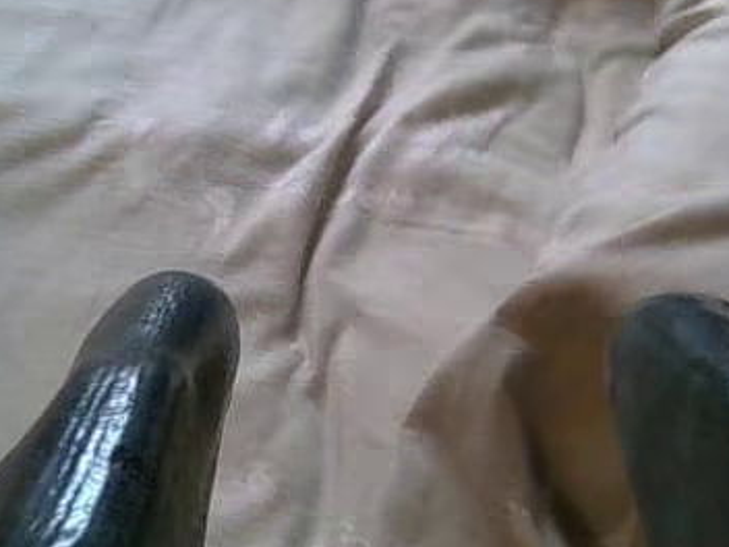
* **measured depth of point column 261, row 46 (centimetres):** 53
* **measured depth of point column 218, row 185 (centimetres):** 44
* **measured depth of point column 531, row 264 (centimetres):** 43
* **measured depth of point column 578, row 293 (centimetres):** 29
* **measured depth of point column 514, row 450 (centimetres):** 29
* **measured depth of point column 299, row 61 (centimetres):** 52
